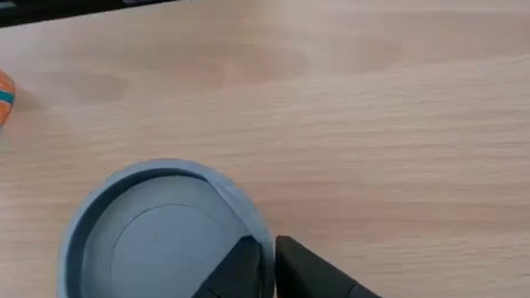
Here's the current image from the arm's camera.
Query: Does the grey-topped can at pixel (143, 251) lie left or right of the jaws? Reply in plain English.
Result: The grey-topped can at pixel (143, 251) is positioned to the gripper's left.
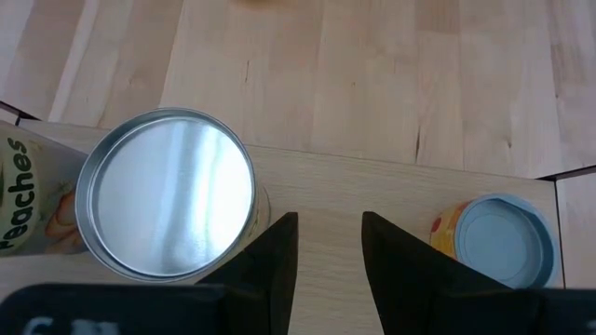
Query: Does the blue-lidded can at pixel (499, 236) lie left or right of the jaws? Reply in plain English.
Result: The blue-lidded can at pixel (499, 236) is positioned to the gripper's right.
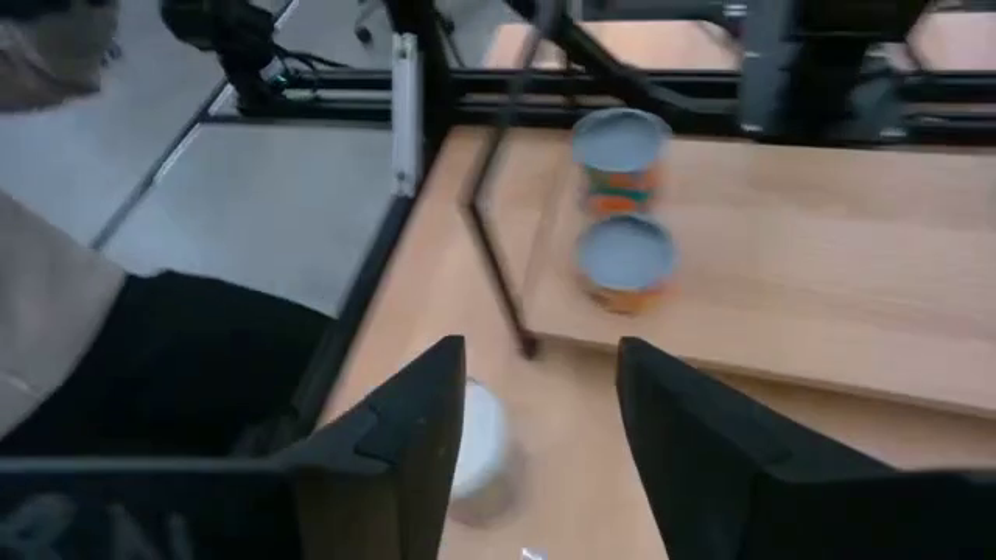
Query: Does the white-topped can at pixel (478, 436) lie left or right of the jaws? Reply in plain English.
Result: The white-topped can at pixel (478, 436) is positioned to the gripper's left.
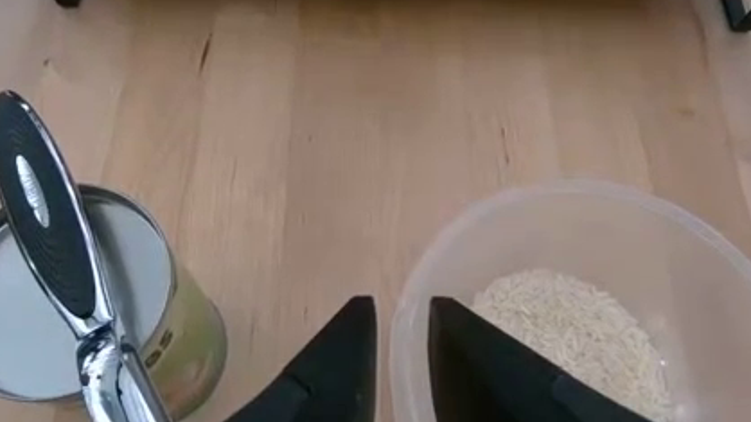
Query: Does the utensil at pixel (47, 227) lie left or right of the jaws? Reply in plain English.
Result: The utensil at pixel (47, 227) is positioned to the gripper's left.
